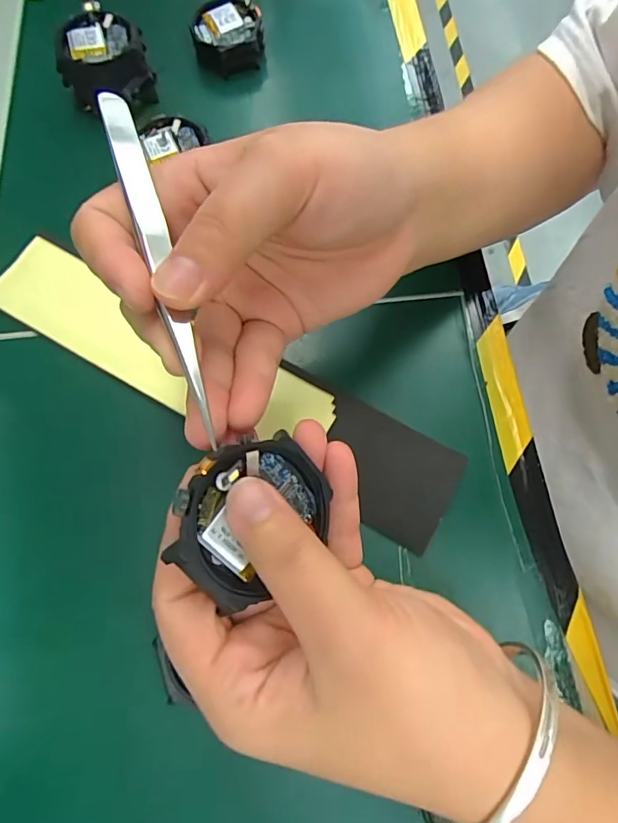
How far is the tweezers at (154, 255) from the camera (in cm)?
15.4
